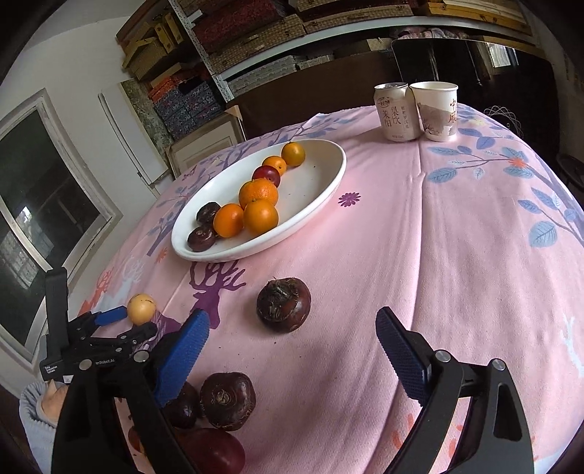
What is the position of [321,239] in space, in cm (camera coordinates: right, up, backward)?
(2.6, 0.9, -21.5)

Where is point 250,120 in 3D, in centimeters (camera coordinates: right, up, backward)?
(-23.9, 71.7, -109.5)

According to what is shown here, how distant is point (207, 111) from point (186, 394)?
1.52m

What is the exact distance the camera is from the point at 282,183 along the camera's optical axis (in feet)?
1.03

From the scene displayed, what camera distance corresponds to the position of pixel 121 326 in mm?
250

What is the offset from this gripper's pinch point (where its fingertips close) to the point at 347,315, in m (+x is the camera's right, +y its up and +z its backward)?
(0.037, -0.011, -0.023)

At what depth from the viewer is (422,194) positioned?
198mm

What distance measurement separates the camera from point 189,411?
0.397 feet

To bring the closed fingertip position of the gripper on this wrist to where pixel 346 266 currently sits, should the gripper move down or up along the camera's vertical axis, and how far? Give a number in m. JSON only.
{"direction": "up", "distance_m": 0.022}

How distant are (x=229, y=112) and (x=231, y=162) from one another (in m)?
0.78

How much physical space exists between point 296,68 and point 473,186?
3.756ft

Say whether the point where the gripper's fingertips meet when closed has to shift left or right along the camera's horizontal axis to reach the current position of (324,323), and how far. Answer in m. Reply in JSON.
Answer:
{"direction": "right", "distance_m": 0.021}

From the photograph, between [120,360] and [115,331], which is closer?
[120,360]

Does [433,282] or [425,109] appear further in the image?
[425,109]

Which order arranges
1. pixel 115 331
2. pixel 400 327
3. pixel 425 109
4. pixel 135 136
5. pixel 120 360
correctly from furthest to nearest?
pixel 135 136, pixel 115 331, pixel 425 109, pixel 120 360, pixel 400 327

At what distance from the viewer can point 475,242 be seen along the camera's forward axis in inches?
5.36

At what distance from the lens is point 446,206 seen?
6.82 inches

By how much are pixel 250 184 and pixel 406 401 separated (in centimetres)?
25.2

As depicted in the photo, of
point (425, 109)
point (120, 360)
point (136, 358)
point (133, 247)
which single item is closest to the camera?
point (136, 358)

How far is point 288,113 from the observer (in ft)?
3.36

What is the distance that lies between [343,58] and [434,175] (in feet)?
3.17

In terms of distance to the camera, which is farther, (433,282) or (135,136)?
(135,136)

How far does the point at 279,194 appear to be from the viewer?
0.966ft

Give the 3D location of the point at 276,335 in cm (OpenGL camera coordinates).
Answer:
(-1.3, -6.7, -16.3)

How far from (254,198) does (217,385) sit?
0.19 meters

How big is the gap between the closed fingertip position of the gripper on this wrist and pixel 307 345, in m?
0.04

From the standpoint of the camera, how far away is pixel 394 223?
0.624 ft
